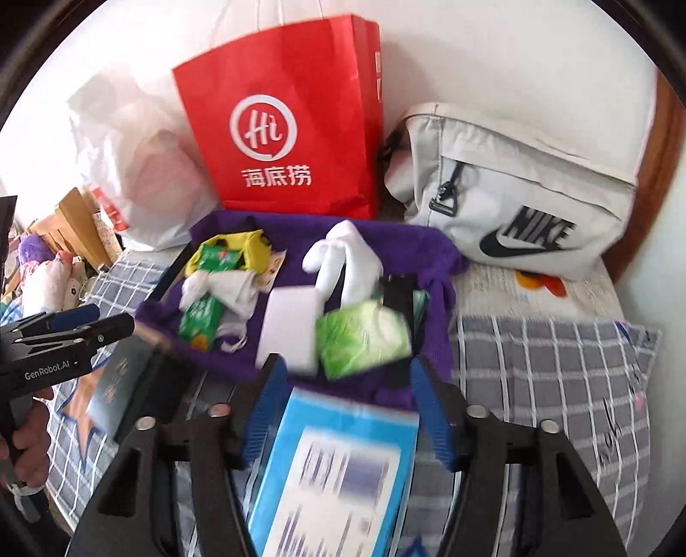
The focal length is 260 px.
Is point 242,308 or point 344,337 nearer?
point 344,337

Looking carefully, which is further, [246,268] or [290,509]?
[246,268]

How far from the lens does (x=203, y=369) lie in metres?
0.235

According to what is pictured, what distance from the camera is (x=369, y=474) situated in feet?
0.429

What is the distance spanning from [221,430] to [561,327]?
0.335 metres

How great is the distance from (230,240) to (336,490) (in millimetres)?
311

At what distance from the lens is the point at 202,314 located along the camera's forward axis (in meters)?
0.260

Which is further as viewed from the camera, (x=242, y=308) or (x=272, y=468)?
(x=242, y=308)

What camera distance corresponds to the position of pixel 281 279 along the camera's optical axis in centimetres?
30.0

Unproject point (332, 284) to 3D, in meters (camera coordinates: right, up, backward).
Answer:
(-0.016, 0.007, -0.266)

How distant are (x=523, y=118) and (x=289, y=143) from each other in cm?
32.7

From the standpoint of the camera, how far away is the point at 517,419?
18.1cm

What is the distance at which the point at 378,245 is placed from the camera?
1.013 feet

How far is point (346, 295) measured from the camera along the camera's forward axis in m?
0.245

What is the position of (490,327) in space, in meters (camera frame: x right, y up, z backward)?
(0.148, -0.037, -0.245)

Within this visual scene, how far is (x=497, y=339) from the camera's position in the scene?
0.235 meters

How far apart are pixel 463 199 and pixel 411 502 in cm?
29.5
